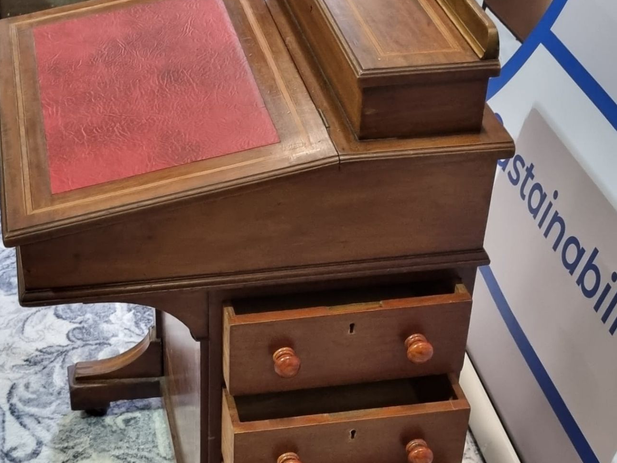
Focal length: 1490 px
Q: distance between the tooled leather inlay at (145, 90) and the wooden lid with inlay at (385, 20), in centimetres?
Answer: 31.6 centimetres
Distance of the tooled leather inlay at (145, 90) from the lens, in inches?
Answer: 74.4 inches
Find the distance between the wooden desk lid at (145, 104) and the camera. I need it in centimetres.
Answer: 186.7 centimetres
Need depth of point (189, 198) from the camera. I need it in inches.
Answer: 68.4 inches
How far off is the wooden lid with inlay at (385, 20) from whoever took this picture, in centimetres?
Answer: 182.6 centimetres
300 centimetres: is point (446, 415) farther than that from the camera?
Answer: No
